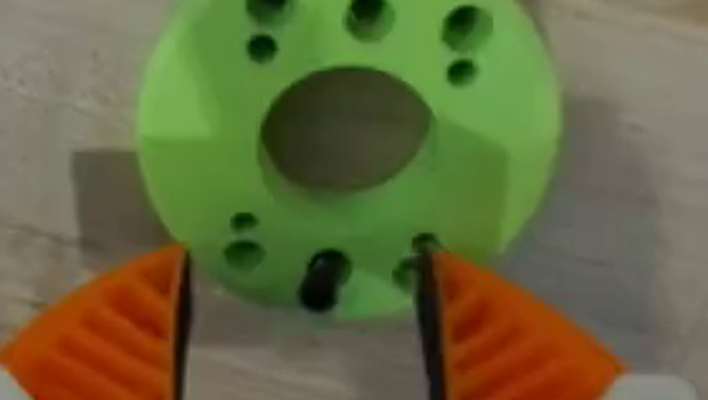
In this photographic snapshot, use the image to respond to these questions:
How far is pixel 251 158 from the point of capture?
0.632ft

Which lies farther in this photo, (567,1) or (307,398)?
(307,398)

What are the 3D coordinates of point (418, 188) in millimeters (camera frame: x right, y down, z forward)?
(14, -2, 202)

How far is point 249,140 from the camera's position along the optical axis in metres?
0.191

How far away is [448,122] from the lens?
19.1 cm

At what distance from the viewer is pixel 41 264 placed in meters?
0.225

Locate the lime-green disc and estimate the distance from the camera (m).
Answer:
(206,125), 0.189 m

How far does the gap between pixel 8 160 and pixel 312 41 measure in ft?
0.264

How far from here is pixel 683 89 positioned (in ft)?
0.703

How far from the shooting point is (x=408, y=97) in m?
0.208

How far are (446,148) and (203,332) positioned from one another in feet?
0.281

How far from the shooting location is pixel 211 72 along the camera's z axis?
0.603ft

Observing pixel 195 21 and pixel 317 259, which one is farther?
pixel 317 259

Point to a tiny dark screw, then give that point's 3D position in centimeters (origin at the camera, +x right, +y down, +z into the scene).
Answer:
(319, 279), at (-0.8, 1.8, 20.2)

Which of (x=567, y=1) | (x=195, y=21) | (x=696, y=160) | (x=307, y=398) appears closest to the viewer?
(x=195, y=21)

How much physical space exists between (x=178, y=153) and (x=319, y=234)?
1.40 inches

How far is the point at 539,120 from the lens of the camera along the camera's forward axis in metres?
0.193

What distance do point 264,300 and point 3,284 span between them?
0.228 ft

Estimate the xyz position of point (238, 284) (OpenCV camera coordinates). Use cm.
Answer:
(-2.6, 1.9, 20.8)
